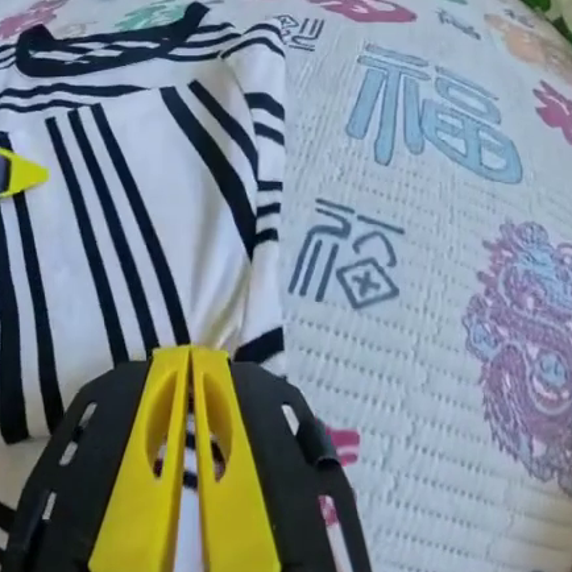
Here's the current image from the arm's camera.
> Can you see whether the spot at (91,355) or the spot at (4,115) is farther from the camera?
The spot at (4,115) is more distant.
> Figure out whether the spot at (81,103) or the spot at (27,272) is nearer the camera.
It looks like the spot at (27,272) is nearer.
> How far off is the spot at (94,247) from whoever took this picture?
About 16.6 centimetres from the camera.
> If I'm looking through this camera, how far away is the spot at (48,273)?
Somewhere near 15.7 centimetres.
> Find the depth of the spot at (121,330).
It's about 14.8 centimetres away.
